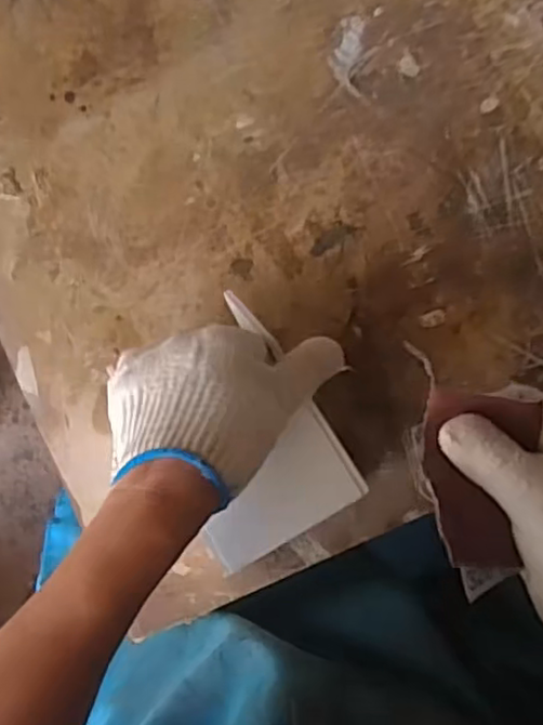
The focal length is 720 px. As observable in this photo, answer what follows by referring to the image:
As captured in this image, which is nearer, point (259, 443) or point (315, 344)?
point (259, 443)

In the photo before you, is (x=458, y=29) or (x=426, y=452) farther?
(x=458, y=29)

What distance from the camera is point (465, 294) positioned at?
0.524 meters

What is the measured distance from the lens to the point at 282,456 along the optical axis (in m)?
0.412

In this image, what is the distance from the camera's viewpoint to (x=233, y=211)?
53.1 centimetres

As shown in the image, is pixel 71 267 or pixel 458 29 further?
pixel 458 29

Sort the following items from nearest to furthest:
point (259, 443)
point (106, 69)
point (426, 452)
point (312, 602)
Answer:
point (259, 443)
point (426, 452)
point (312, 602)
point (106, 69)

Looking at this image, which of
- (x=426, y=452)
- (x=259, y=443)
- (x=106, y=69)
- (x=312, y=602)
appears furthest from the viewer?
(x=106, y=69)

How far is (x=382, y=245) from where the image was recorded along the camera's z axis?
0.529m

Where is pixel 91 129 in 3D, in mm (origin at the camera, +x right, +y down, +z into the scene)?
(-134, -165, 537)

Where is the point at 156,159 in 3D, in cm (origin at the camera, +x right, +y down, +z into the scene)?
(-8.6, -14.1, 53.6)

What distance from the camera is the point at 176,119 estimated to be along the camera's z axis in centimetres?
54.2

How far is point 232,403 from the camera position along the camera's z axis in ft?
1.162

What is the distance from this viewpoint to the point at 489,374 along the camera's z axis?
50.9cm

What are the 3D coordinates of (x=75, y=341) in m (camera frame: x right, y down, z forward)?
(-0.142, -0.014, 0.504)

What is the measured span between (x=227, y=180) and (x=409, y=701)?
0.362m

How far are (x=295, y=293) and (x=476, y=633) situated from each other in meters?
0.252

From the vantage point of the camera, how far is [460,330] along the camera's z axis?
0.519 m

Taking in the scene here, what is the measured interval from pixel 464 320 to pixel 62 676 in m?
0.356

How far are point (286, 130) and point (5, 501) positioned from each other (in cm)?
77.9

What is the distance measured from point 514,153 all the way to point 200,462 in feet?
1.123

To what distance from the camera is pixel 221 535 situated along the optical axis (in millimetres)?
400

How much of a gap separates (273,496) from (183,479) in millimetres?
91
